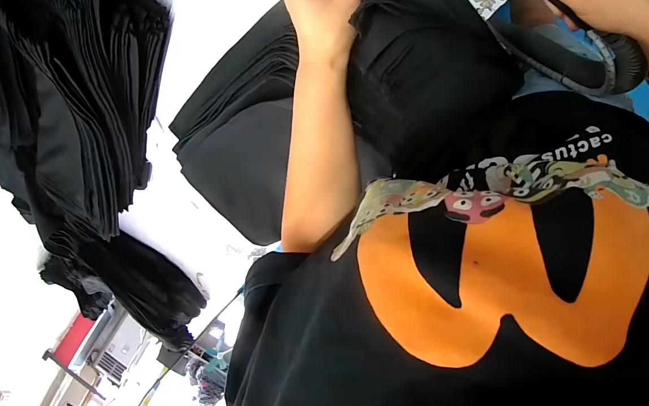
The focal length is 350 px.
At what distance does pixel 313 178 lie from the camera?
1.079ft

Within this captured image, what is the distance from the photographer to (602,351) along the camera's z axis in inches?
3.81

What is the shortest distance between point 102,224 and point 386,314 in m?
0.68

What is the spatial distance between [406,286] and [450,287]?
0.02m

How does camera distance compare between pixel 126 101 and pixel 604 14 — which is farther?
pixel 126 101

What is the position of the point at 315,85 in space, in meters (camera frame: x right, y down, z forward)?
(-0.010, -0.107, 0.303)

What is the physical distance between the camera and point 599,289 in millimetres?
107

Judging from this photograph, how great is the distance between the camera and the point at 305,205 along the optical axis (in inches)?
13.32

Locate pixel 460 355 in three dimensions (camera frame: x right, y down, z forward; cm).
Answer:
(6.1, 7.4, 14.4)

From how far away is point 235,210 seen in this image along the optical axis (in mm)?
588

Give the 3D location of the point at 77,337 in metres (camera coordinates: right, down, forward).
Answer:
(-2.884, 1.610, 3.003)

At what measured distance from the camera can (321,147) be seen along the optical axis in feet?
1.05

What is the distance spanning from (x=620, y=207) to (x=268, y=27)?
378mm

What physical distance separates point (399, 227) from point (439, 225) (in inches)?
0.86

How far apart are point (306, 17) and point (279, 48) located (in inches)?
3.36

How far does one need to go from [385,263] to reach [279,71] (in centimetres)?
28.1

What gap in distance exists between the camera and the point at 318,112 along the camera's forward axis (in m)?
0.31

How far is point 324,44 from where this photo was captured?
28.2 centimetres

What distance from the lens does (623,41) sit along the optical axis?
181 mm
